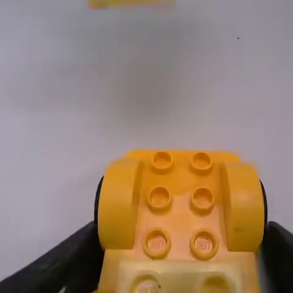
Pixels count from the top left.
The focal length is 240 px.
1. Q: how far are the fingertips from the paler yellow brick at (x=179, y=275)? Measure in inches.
0.9 inches.
